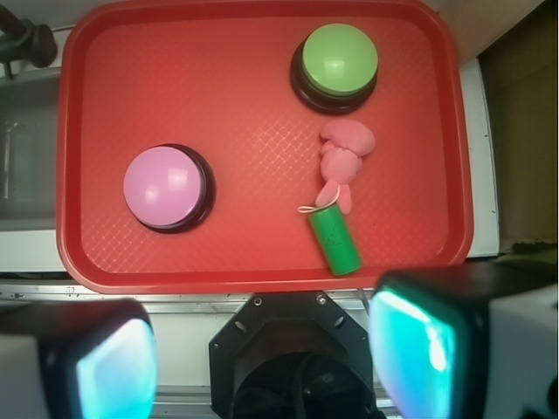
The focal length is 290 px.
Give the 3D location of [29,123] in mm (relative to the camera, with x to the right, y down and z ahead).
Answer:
(-254, -97, 288)

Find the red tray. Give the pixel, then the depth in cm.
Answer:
(175, 78), 28.9 cm

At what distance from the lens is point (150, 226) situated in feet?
0.860

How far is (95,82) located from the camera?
288 millimetres

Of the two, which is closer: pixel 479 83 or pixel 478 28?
pixel 478 28

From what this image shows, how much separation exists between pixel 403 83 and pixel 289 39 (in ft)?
0.420

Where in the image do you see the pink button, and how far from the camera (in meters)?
(167, 185), 0.252 meters

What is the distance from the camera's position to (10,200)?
11.19 inches

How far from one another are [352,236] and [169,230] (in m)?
0.170

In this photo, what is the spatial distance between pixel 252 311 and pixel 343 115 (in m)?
0.214

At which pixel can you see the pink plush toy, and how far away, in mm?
[341,157], 254 mm

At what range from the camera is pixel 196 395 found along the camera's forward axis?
27.4 centimetres

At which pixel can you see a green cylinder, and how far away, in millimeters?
(336,240), 257 millimeters

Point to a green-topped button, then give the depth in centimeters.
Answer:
(340,61), 25.8 centimeters

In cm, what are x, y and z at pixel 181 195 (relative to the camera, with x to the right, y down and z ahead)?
(-7.4, -1.6, 25.3)

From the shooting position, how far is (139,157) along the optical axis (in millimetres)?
253

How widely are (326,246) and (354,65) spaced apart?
0.550 feet

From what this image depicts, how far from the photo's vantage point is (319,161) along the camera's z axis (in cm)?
28.8

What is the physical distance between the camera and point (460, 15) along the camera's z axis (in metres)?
0.258

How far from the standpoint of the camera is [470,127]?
298mm
